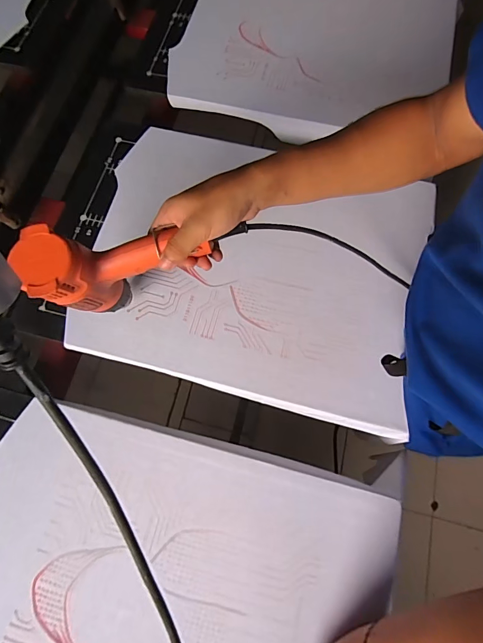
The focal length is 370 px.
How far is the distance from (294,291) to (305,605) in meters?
0.39

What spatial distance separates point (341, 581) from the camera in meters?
0.50

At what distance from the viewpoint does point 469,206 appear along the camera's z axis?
1.131 feet

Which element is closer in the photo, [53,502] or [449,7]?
[53,502]

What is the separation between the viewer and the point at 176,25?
0.70 m

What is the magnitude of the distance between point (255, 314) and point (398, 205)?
28.7 centimetres

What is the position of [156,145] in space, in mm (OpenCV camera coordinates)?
(-149, -315, 631)

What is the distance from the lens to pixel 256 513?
0.52 meters

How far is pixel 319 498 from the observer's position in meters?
0.52

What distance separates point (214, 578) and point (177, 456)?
0.15 metres

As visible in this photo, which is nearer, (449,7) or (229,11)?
(449,7)

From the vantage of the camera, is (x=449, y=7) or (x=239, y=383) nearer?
(x=239, y=383)

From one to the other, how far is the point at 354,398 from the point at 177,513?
27.5 cm

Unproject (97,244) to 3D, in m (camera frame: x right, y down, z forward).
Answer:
(-0.232, -0.132, 0.608)

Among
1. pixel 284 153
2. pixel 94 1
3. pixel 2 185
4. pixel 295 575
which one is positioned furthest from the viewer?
pixel 94 1

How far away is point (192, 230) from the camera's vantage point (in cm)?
34.9

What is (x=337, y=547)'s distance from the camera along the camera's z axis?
511 mm

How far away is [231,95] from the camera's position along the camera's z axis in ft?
2.14

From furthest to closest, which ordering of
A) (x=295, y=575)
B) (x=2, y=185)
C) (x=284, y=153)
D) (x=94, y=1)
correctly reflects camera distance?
(x=94, y=1), (x=2, y=185), (x=295, y=575), (x=284, y=153)

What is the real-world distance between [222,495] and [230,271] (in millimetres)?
307

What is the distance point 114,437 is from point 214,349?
0.17m

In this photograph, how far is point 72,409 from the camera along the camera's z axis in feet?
1.82

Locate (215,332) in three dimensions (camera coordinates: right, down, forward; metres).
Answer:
(-0.037, 0.011, 0.571)
